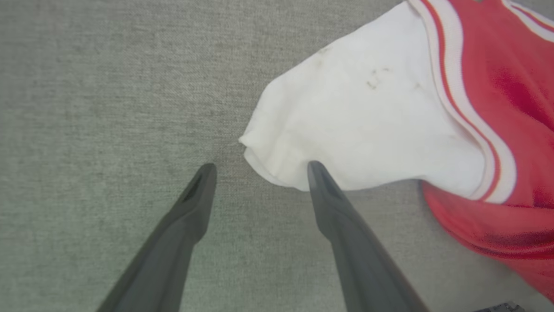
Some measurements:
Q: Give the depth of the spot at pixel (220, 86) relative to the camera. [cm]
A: around 11.4 cm
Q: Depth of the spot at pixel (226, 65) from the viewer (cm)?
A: around 11.4 cm
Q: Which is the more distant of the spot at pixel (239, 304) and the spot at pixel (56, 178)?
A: the spot at pixel (239, 304)
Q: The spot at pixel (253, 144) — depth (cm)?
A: around 11.2 cm
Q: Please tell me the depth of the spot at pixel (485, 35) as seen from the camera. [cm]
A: around 12.0 cm
